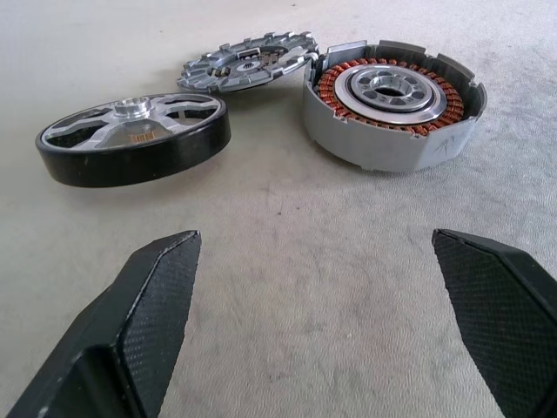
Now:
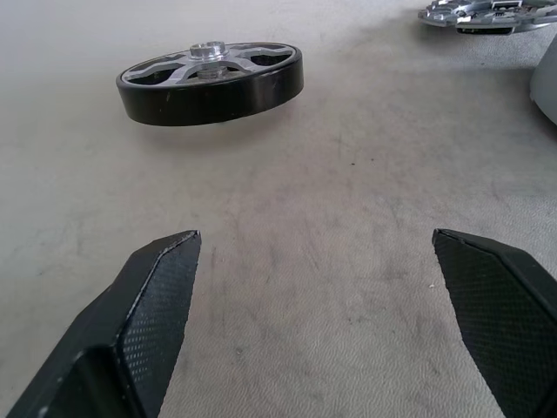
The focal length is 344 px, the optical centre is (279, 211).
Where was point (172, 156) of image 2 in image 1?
[99, 211]
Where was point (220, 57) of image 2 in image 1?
[146, 113]
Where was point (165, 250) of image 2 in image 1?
on the gripper
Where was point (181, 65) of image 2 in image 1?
[104, 123]
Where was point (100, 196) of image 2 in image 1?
[19, 259]
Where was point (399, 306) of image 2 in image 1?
[318, 359]
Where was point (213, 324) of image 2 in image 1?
hidden
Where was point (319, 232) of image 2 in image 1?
[244, 286]
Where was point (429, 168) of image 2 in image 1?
[351, 214]
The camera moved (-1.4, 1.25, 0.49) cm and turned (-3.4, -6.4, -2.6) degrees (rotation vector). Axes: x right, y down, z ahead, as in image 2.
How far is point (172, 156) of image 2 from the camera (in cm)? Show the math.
Match in image 1: (99, 211)
Lens distortion: small
Without the rotation = (99, 211) rotated by (3.4, 6.4, 2.6) degrees = (146, 184)
Shift in y = 184 - 156 = 28 px
Pixels from centre = 184 - 211 = -27 px
Depth = (focal length * move down - pixels from centre * move ahead) / shift = (344 * 1.25 - (-27) * 0.49) / 28 = (430 - (-13.23)) / 28 = 443.23 / 28 = 15.8 cm
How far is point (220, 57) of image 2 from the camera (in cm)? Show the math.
Match in image 1: (146, 113)
Lens distortion: small
Without the rotation = (146, 113) rotated by (3.4, 6.4, 2.6) degrees = (191, 89)
Shift in y = 89 - 57 = 32 px
Pixels from centre = 89 - 211 = -122 px
Depth = (focal length * move down - pixels from centre * move ahead) / shift = (344 * 1.25 - (-122) * 0.49) / 32 = (430 - (-59.78)) / 32 = 489.78 / 32 = 15.3 cm
